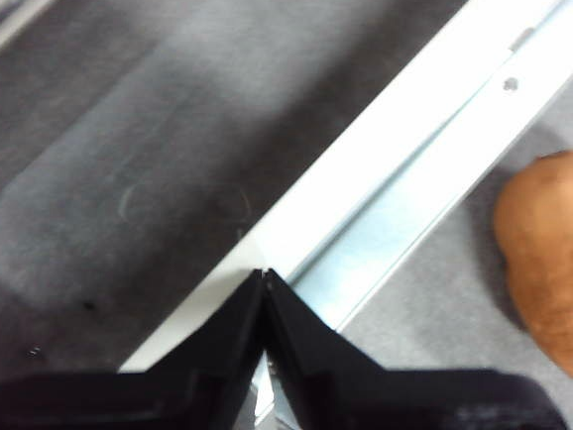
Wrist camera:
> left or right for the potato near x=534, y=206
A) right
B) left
A)
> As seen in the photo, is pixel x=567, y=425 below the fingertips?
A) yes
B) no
A)
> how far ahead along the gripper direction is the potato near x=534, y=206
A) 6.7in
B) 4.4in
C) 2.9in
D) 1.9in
D)
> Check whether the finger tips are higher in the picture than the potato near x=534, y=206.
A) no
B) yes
A)
